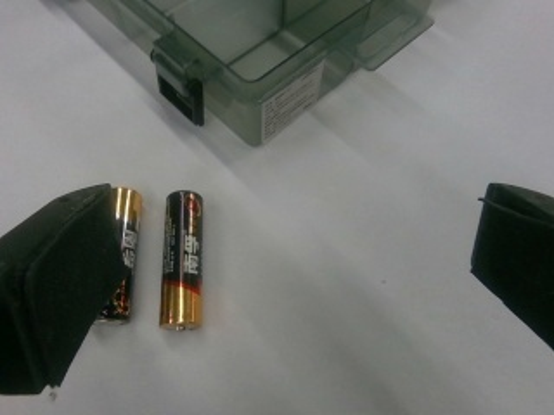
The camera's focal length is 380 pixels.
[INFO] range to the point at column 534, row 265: 7.4 centimeters
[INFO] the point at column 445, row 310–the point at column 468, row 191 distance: 5.3 centimeters
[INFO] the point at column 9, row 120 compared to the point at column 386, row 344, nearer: The point at column 386, row 344
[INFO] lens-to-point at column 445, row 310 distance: 13.5 centimeters
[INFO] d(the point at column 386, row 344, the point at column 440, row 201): 6.3 centimeters
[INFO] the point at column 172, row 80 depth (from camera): 14.8 centimeters
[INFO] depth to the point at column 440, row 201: 15.5 centimeters
